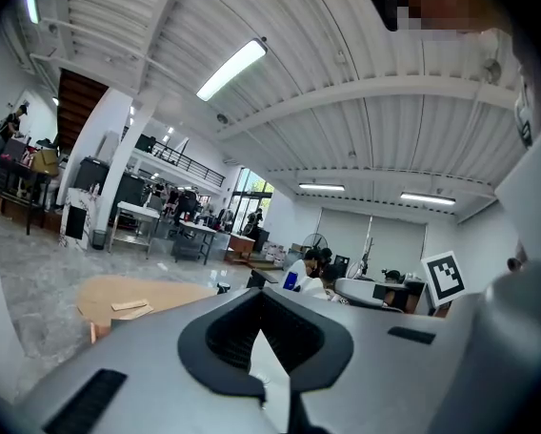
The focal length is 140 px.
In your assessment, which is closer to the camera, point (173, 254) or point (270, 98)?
point (270, 98)

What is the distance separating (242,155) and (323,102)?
8.122ft

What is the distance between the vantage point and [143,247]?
2242mm

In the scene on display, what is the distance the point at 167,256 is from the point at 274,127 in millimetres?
3240

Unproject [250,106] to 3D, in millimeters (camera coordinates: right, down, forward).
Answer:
(-285, -1790, 1968)

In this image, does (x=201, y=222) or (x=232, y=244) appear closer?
(x=201, y=222)

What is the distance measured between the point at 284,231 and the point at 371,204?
9.859 feet

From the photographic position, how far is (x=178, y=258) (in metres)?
2.545

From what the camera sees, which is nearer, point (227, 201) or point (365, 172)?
point (365, 172)

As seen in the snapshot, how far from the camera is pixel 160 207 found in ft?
8.384

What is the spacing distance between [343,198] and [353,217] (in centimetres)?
68.5

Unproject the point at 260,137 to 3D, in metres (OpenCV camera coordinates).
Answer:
(-0.187, -1.645, 2.756)

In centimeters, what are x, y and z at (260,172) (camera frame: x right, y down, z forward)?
(-27.8, -129.5, 403.0)

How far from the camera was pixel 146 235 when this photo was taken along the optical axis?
2.241 meters

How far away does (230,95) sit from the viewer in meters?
1.792

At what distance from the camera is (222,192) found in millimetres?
5155

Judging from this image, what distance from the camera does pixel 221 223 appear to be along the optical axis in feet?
15.738

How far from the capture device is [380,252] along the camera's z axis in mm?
3797

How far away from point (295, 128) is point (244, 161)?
174.0 centimetres

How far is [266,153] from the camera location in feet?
10.895

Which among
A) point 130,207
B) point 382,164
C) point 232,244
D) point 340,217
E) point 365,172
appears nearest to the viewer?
point 130,207

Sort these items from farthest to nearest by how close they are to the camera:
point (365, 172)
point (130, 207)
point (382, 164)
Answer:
point (365, 172) → point (382, 164) → point (130, 207)

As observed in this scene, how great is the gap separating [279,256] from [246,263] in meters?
1.350
